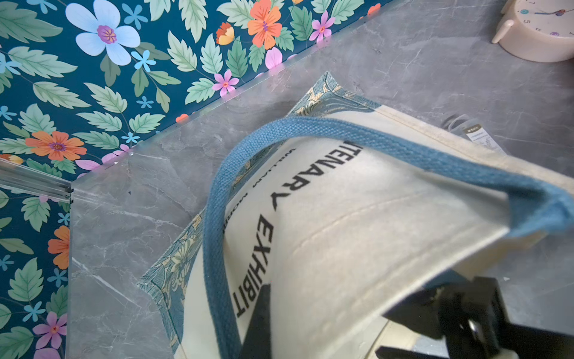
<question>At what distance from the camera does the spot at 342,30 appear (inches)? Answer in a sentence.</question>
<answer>The range from the camera to the spot at 342,30 is 17.9 in.</answer>
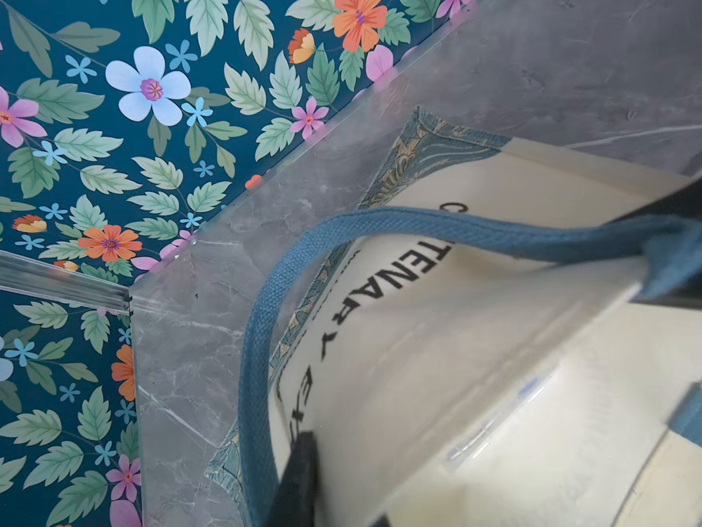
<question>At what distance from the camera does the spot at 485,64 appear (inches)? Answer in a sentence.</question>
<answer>The range from the camera to the spot at 485,64 is 16.0 in.</answer>
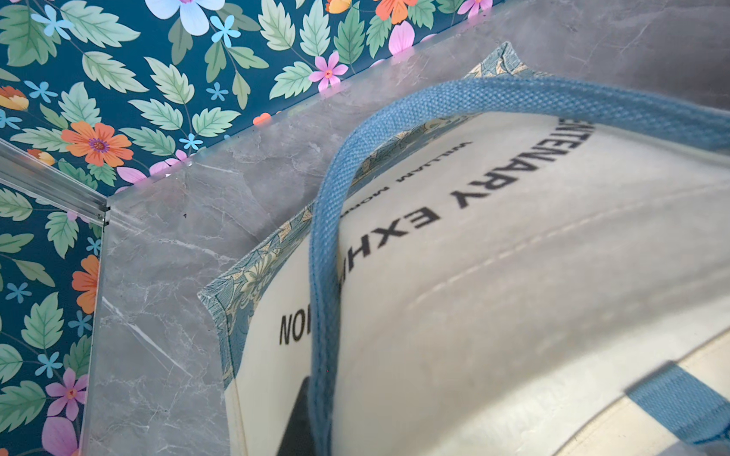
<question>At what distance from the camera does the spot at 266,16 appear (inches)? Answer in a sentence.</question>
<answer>The range from the camera to the spot at 266,16 is 14.4 in.</answer>
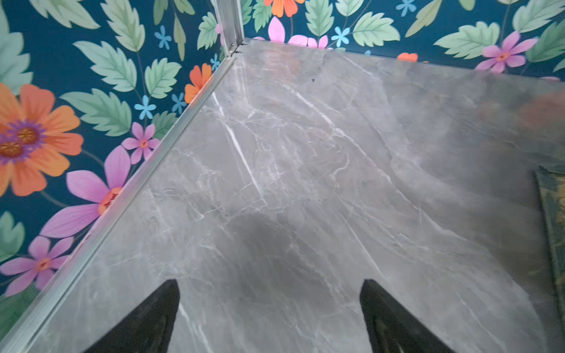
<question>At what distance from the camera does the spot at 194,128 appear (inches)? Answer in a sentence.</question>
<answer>The range from the camera to the spot at 194,128 is 11.4 in.</answer>
